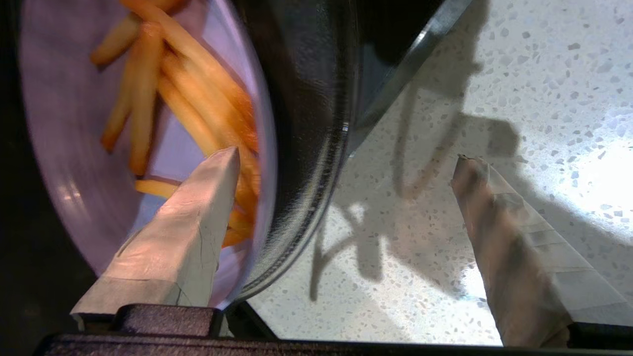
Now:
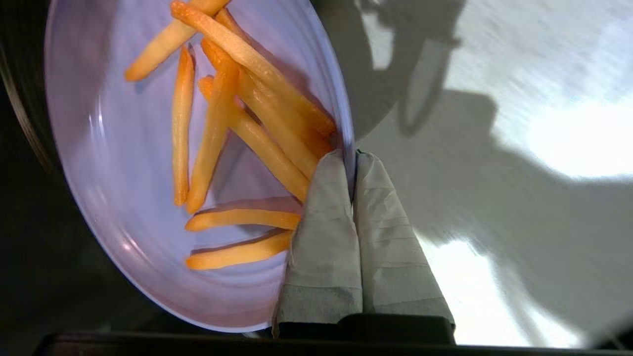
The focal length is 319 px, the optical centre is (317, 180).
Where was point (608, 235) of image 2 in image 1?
out of view
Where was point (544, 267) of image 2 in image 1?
out of view
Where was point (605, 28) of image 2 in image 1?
out of view
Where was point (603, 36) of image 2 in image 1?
out of view
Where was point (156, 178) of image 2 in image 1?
hidden
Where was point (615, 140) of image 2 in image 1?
out of view
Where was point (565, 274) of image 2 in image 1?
out of view
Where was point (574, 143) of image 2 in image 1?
out of view
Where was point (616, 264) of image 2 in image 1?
out of view
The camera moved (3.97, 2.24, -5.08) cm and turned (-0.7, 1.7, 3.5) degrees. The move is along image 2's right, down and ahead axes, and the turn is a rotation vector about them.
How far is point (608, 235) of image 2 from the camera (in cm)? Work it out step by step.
Match in image 1: out of view, so can't triangulate
Depth by eye ≈ 16.3 cm
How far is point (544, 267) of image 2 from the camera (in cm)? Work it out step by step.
Match in image 1: out of view, so can't triangulate
Depth by eye ≈ 18.2 cm
